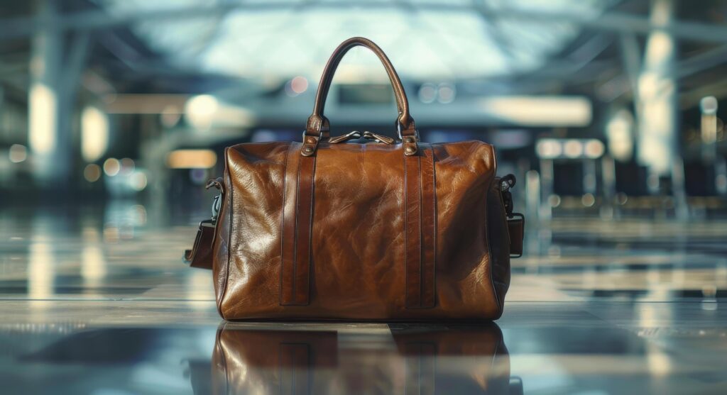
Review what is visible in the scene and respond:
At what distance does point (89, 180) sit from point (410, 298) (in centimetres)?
3326

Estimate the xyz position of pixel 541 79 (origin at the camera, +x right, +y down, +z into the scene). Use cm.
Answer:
(1034, -685, 4431)

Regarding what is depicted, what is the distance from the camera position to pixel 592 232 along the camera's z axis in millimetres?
8742

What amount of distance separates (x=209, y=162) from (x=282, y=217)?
101 feet

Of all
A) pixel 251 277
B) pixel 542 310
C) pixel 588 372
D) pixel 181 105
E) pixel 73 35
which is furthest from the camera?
pixel 181 105

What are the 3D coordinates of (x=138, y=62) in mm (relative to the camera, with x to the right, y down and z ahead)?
(-11219, -6714, 37938)

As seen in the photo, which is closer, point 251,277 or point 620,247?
point 251,277

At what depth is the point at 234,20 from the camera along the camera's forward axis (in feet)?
137

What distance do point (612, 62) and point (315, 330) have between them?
131ft

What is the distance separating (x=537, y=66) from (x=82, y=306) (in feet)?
148

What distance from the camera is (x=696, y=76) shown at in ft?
113

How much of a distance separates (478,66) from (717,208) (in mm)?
30095

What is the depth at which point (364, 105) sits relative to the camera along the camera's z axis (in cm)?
3638

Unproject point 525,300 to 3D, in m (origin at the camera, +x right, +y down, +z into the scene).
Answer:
(0.61, 0.38, 2.85)

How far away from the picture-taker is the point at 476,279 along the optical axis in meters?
2.12

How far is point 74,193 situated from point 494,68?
1117 inches

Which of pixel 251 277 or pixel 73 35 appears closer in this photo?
pixel 251 277

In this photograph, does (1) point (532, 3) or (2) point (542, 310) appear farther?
(1) point (532, 3)

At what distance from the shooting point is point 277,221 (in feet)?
7.06

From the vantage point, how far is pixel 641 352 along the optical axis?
1.81 m

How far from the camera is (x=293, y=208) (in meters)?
2.14

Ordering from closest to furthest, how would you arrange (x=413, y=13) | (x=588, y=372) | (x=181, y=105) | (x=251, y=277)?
1. (x=588, y=372)
2. (x=251, y=277)
3. (x=181, y=105)
4. (x=413, y=13)

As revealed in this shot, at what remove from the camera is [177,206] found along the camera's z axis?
19812mm
